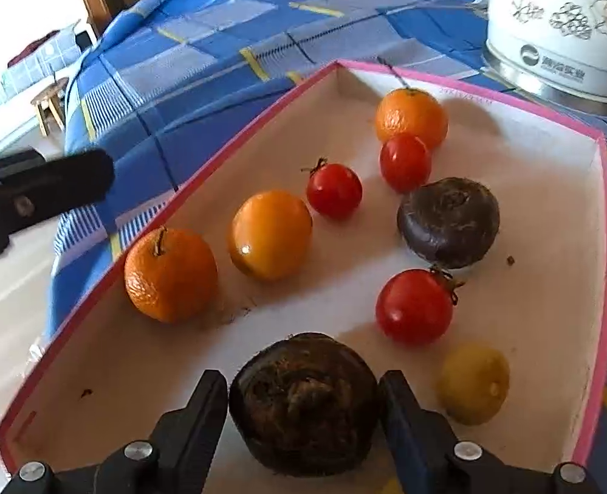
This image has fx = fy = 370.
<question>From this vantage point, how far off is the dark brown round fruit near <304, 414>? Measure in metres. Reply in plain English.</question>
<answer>About 0.093 metres from the camera.</answer>
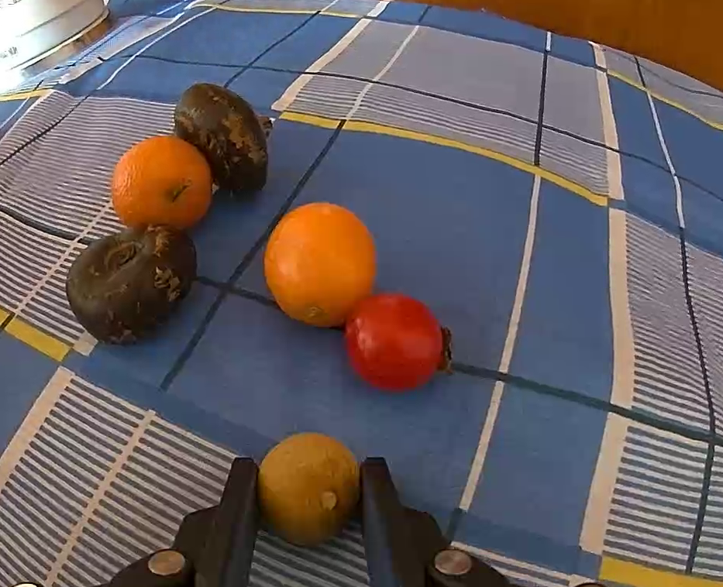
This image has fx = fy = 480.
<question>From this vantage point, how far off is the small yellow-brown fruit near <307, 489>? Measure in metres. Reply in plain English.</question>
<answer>About 0.101 metres from the camera.</answer>
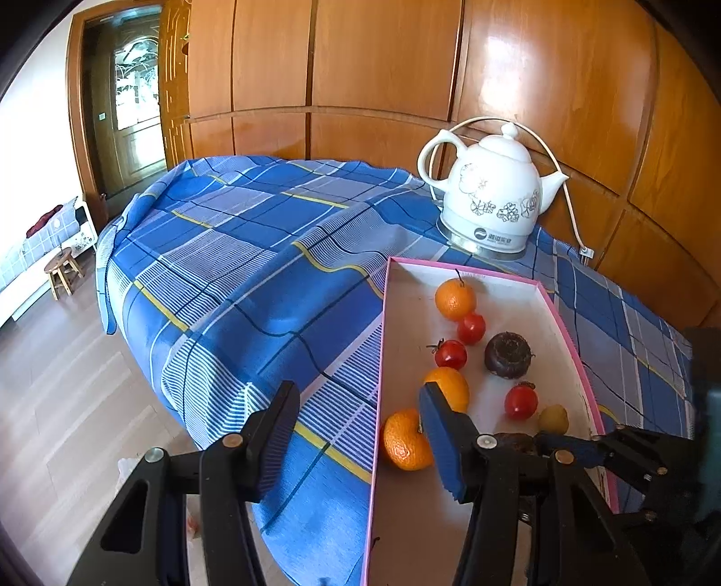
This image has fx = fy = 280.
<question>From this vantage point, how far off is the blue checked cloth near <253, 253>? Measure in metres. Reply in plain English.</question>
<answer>About 0.334 metres from the camera.</answer>
